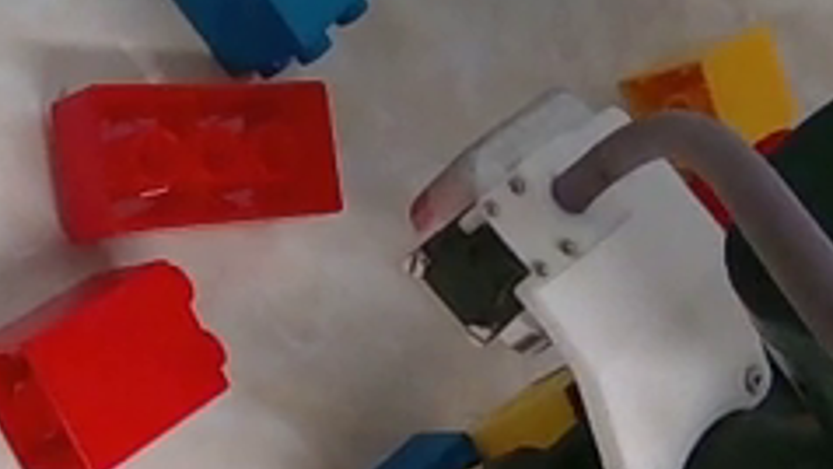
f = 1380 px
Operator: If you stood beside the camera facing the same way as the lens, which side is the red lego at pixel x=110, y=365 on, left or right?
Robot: Left.
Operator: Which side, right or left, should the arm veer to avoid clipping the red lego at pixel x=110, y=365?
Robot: Right.
